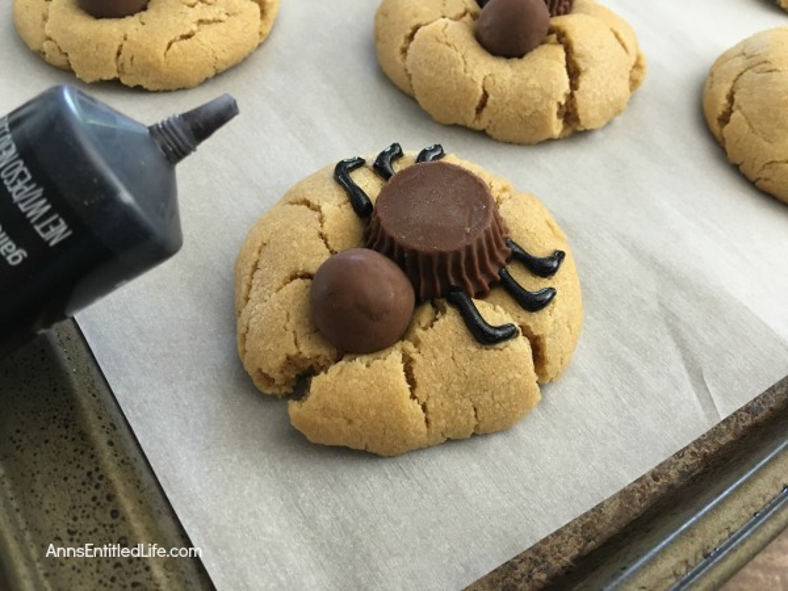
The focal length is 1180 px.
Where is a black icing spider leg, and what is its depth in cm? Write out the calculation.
Location: (478, 321)
Edge pixels: (448, 293), (503, 340)
Span in pixels = √((503 − 448)² + (340 − 293)²) = 72 px
Actual span ≈ 1.4 cm
Distance from the camera = focal length × actual span / span in pixels = 1180 × 1.4 / 72 = 22.9 cm
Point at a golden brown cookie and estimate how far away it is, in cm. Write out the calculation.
Location: (432, 340)
Edge pixels: (235, 298), (571, 351)
Span in pixels = √((571 − 235)² + (351 − 298)²) = 340 px
Actual span ≈ 6.8 cm
Distance from the camera = focal length × actual span / span in pixels = 1180 × 6.8 / 340 = 23.6 cm
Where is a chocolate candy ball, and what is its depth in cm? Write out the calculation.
Location: (361, 301)
Edge pixels: (323, 263), (398, 339)
Span in pixels = √((398 − 323)² + (339 − 263)²) = 107 px
Actual span ≈ 2.1 cm
Distance from the camera = focal length × actual span / span in pixels = 1180 × 2.1 / 107 = 23.2 cm
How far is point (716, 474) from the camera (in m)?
0.236
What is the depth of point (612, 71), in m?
0.290
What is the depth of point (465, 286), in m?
0.236
